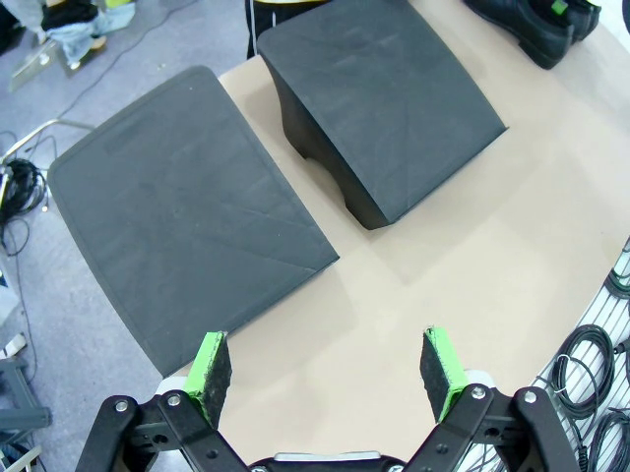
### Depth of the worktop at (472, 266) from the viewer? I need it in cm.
40.9 centimetres, roughly.

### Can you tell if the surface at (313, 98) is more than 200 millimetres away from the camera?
Yes

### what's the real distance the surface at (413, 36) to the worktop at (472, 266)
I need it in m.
It comes to 0.294 metres.

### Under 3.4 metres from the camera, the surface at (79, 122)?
Yes

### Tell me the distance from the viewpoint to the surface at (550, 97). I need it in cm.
Estimated at 48.7 centimetres.

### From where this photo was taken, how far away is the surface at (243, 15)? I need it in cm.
The camera is 155.9 centimetres from the surface at (243, 15).

